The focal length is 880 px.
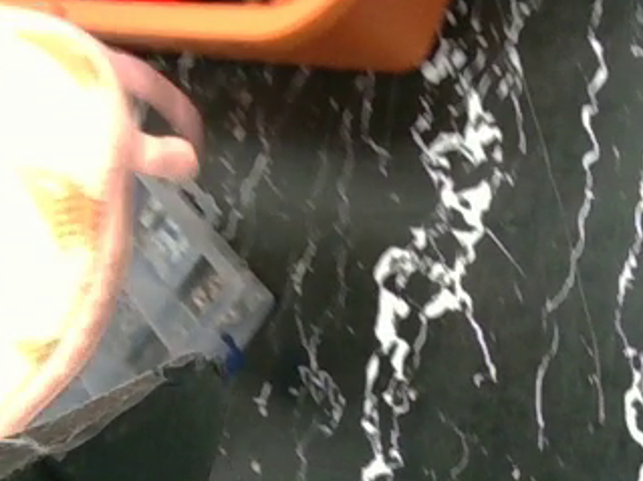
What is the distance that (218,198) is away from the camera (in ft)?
1.752

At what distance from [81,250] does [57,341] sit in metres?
0.027

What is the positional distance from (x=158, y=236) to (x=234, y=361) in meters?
0.108

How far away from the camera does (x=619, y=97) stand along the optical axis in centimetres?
38.8

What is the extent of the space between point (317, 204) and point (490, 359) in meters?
0.141

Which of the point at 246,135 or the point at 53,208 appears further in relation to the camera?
the point at 246,135

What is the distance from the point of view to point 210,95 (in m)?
0.564

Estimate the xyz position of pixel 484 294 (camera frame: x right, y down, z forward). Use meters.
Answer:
(0.077, 0.025, 0.402)

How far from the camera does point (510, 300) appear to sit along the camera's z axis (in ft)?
1.288

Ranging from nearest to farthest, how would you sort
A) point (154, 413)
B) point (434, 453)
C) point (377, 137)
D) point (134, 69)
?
point (154, 413)
point (134, 69)
point (434, 453)
point (377, 137)

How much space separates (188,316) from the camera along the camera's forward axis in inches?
20.03

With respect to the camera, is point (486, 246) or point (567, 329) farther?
point (486, 246)

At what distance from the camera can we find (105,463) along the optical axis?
11.2 cm

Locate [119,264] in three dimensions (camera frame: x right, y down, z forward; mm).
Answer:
(-59, 8, 281)

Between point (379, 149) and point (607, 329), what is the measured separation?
165mm

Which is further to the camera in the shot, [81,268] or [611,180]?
[611,180]

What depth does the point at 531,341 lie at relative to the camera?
38.0cm

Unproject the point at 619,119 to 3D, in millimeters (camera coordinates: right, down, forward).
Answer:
(136, -56, 385)

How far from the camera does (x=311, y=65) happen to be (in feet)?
1.619

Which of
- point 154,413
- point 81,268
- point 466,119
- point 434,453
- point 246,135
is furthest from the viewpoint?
point 246,135

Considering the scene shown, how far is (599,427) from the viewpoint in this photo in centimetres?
34.9

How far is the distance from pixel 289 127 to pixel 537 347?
209mm

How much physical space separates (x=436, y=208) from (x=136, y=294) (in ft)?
0.629
